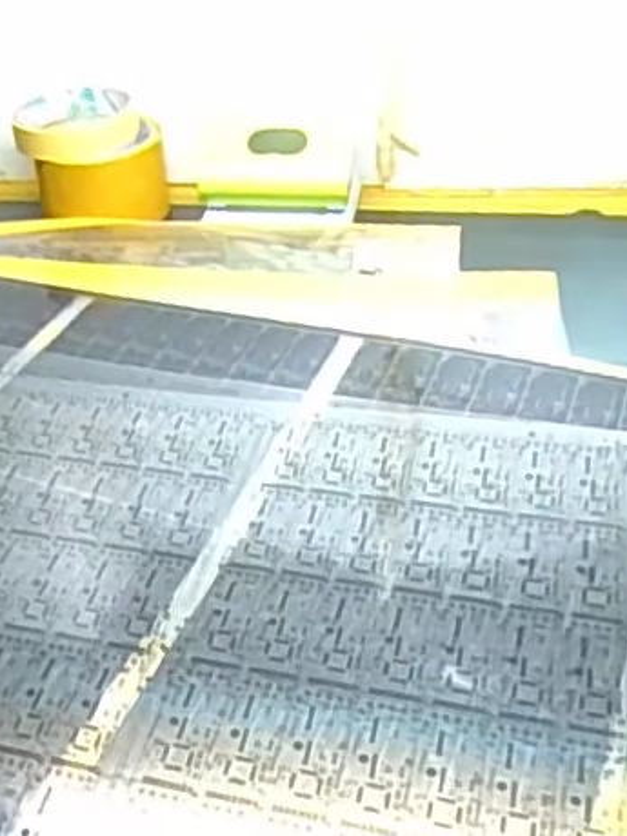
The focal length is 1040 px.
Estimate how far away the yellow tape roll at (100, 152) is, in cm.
72.4
